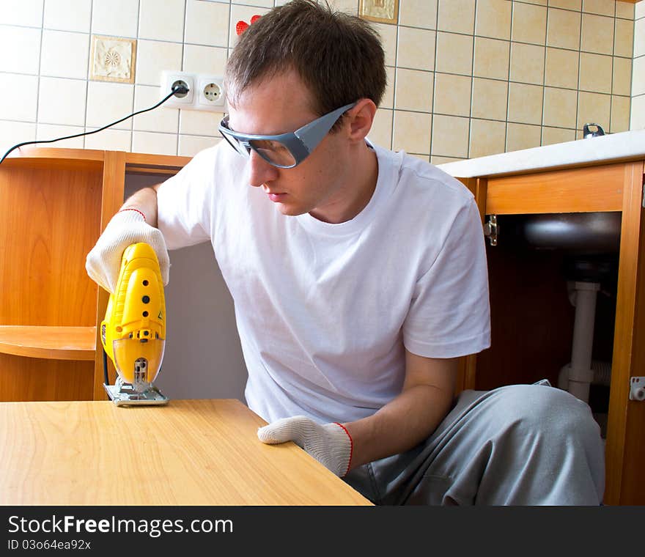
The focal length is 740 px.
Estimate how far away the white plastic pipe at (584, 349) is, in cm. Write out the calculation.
Edges: (587, 282), (578, 398)
Actual size ~ 29.1 cm
Size in the image = sqrt((587 - 578)**2 + (398 - 282)**2) = 116 px
Distance = focal length * actual size / size in the image = 740 * 29.1 / 116 = 185.6 cm
